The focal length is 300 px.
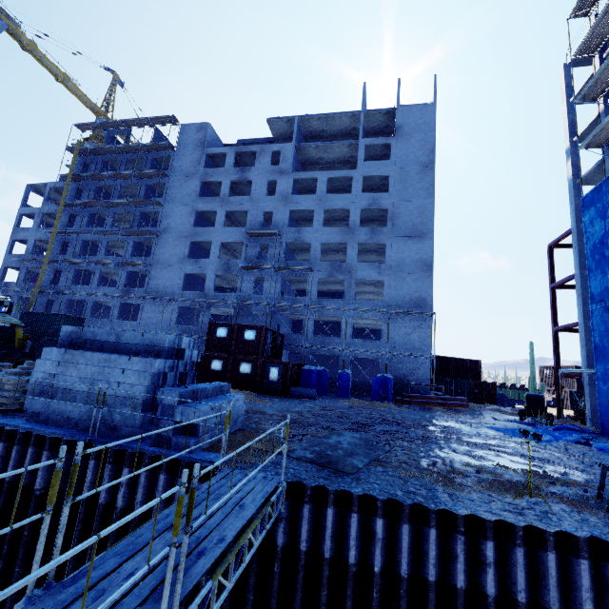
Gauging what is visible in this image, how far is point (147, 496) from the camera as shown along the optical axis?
726cm

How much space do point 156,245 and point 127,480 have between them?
1389 inches

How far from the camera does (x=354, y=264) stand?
3209 cm

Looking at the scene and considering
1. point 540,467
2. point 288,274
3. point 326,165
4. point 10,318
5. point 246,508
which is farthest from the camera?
point 326,165

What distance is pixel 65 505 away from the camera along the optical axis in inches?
130

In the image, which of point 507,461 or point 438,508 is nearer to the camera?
point 438,508

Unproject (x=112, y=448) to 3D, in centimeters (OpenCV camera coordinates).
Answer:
(-479, 360, 761)

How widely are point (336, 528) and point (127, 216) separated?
47.3 m

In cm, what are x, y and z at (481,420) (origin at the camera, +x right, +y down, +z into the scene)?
(1202, 787, 2073)

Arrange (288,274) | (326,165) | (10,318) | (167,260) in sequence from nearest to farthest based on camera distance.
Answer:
(10,318) → (288,274) → (167,260) → (326,165)

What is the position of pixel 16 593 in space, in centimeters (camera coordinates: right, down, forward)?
(-698, 700, 738)

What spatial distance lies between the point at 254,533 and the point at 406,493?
3.42 metres

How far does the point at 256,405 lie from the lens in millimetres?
17016

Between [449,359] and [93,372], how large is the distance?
37297 mm

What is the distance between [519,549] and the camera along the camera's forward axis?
18.3 ft

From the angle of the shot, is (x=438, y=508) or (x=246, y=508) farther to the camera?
(x=438, y=508)

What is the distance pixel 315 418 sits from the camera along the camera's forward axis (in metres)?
15.7

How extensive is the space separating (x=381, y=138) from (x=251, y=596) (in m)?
38.9

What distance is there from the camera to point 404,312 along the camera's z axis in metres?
29.3

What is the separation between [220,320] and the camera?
4262cm

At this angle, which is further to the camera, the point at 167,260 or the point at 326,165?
the point at 326,165

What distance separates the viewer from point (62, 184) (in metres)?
43.2

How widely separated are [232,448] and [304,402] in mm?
12749
